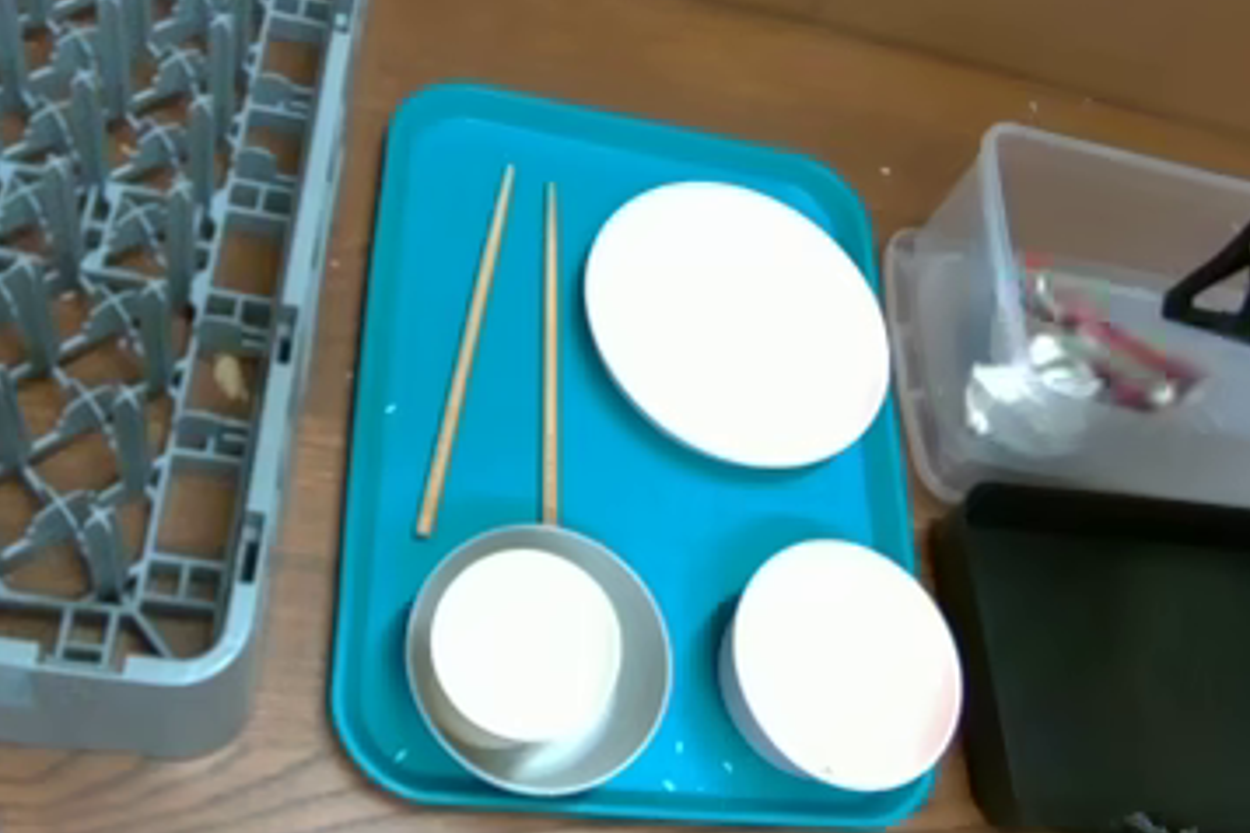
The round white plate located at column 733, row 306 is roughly 0.188m across.
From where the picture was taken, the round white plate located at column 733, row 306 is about 0.669m away.
